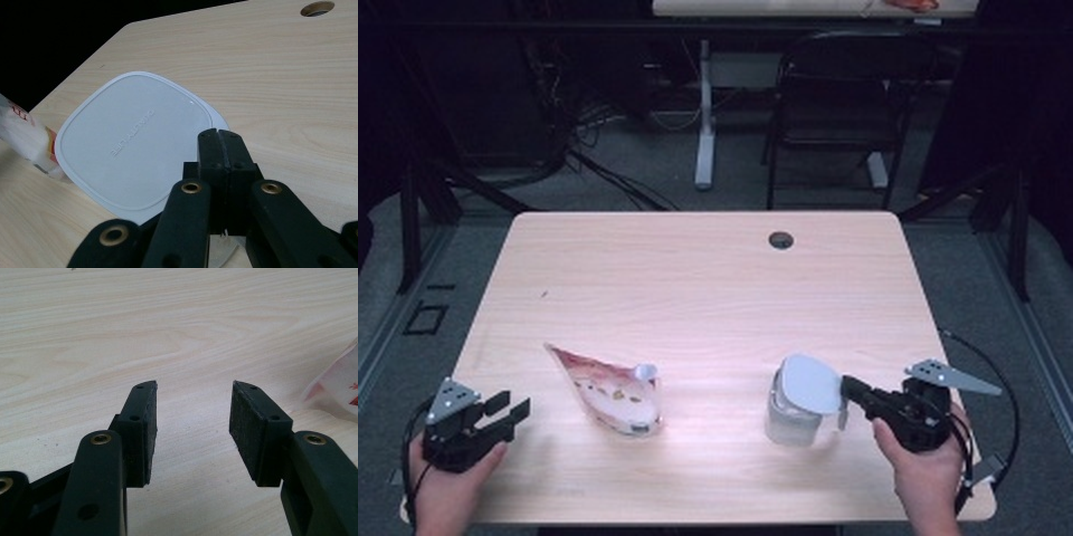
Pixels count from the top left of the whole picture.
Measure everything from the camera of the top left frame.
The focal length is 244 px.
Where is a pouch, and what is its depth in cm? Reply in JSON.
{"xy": [9, 125], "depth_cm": 25.4}
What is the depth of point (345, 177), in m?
0.200
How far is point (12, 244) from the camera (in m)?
0.293
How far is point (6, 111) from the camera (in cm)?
25.5
